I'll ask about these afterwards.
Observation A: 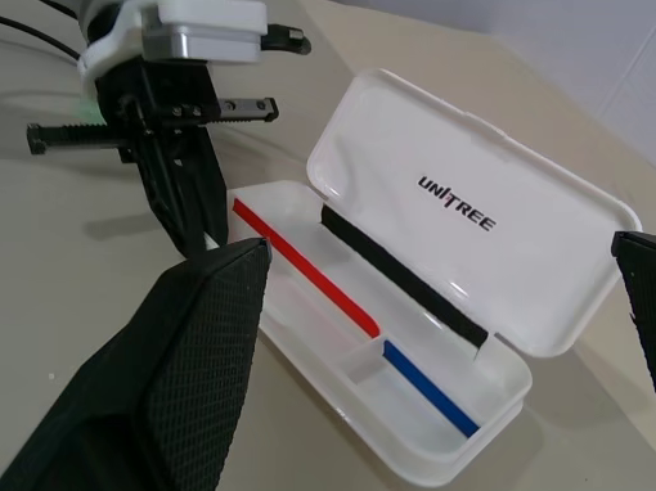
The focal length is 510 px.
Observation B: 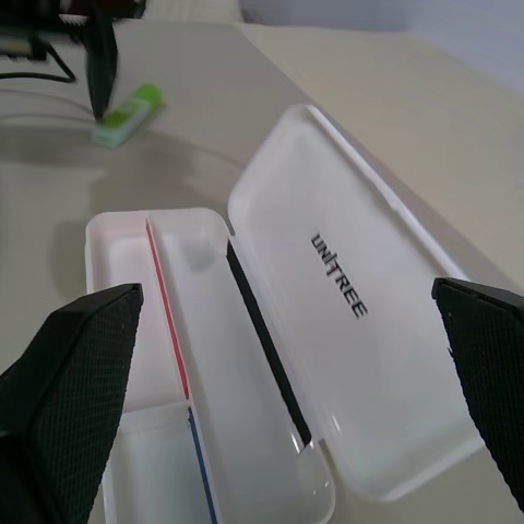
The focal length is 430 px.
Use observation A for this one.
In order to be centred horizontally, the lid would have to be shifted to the left.
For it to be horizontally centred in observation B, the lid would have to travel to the left.
